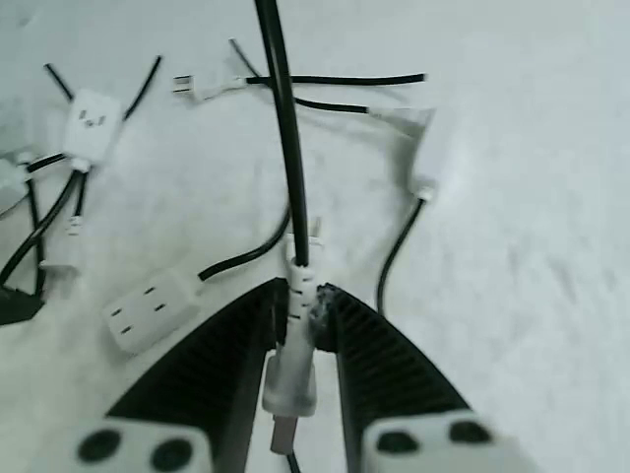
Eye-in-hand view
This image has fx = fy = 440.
Query: How far does the camera sit from the white plug near column 288, row 370?
(A) 0.072 m
(B) 0.132 m
(C) 0.040 m
(D) 0.022 m
Result: B
Query: does the spot at column 484, row 439 exceed 0.04 m in distance from the camera
(A) Yes
(B) No
Result: A
Query: The spot at column 279, row 224 from the spot at column 474, row 306, distance?
(A) 0.190 m
(B) 0.286 m
(C) 0.126 m
Result: C
